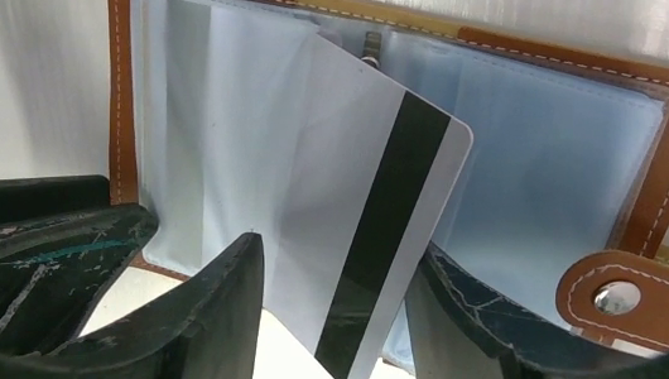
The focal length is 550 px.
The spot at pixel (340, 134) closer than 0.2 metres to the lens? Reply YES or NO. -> YES
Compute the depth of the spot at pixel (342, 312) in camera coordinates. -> approx. 0.152 metres
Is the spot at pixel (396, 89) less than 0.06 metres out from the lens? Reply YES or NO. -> NO
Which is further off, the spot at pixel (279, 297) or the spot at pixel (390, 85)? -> the spot at pixel (279, 297)
